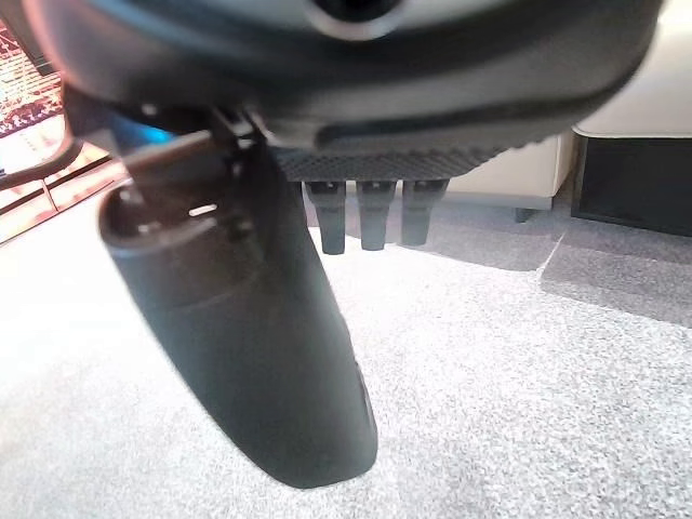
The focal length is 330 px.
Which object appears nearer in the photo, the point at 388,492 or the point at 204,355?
the point at 204,355

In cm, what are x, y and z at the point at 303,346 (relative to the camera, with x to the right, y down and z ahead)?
(-1.0, 1.9, 8.0)

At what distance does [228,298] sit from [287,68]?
0.043 metres

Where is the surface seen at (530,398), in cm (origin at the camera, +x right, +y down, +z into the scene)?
(24.0, 16.5, 42.4)

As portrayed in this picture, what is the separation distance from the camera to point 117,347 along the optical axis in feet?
2.621

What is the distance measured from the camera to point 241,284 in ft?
0.220

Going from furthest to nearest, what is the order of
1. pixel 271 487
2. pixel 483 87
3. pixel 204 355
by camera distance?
pixel 271 487 > pixel 204 355 > pixel 483 87

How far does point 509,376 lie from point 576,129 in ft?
1.173

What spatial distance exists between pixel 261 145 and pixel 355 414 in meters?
0.080

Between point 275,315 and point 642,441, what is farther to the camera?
point 642,441

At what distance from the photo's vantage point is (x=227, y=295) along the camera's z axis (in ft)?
0.219

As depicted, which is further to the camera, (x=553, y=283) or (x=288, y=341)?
(x=553, y=283)

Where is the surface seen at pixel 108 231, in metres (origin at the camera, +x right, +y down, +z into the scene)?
(-0.044, -0.007, 0.062)

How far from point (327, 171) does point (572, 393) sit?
47.9cm

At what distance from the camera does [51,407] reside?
0.697 m

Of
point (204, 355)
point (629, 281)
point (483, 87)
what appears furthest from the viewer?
point (629, 281)

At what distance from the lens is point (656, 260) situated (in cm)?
52.0

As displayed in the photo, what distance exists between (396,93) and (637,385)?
0.513m

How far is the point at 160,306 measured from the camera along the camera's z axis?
6.5cm

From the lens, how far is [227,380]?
0.250ft

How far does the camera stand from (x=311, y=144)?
61 mm

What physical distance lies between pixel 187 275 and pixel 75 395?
889 millimetres

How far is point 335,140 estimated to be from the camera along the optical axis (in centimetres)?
6.0
